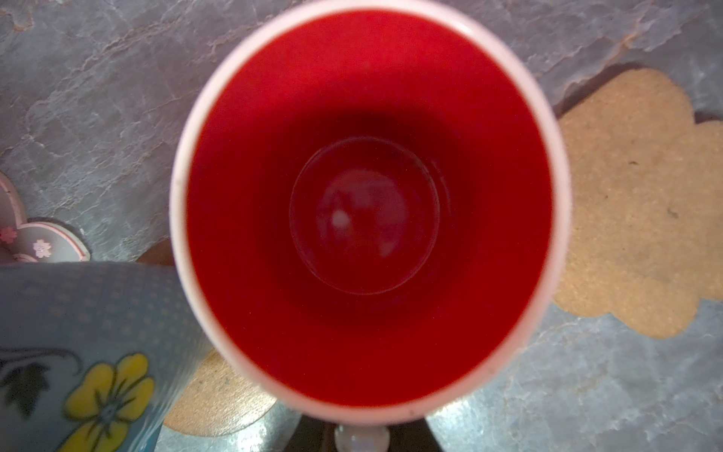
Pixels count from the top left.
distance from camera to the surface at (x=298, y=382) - 56 millimetres
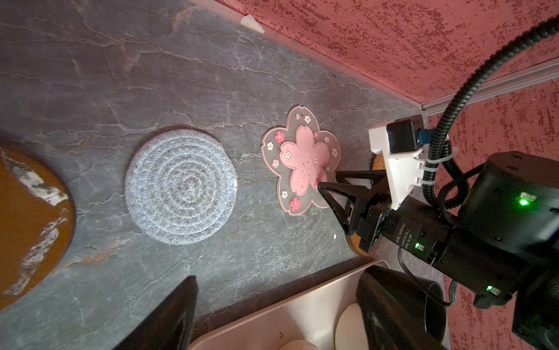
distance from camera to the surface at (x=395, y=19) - 301 millimetres
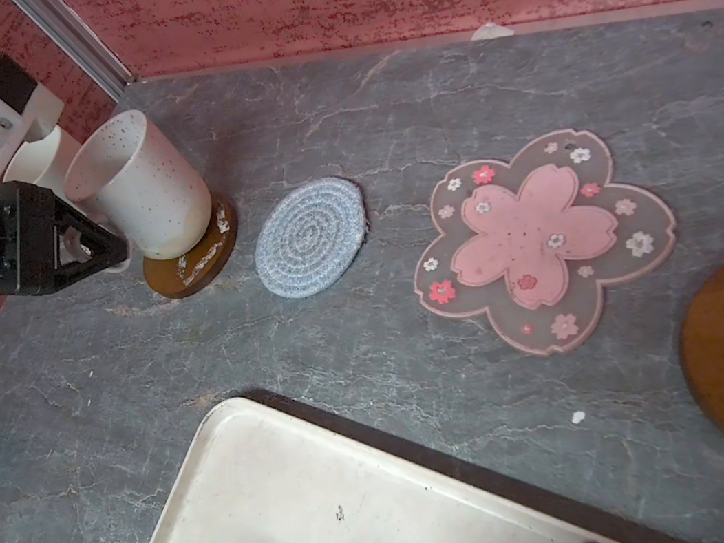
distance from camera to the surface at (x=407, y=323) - 327 millimetres
